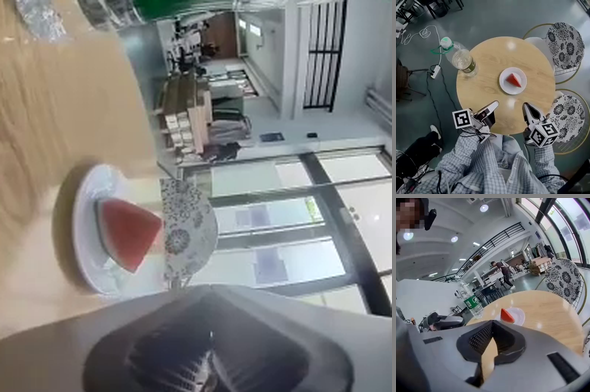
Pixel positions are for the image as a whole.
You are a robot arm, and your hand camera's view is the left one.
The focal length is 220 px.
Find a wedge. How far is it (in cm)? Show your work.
Pixel: (132, 233)
Edge pixels: (98, 209), (150, 249)
Size in the image = √((150 - 98)² + (249 - 209)²) = 66 px
True size ≈ 6.9 cm
Depth = focal length × true size / size in the image = 220 × 6.9 / 66 = 23.0 cm
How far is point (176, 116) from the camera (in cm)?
283.9
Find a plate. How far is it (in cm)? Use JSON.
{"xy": [81, 244], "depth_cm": 17.8}
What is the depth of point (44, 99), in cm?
14.9
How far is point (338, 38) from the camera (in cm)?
348.2
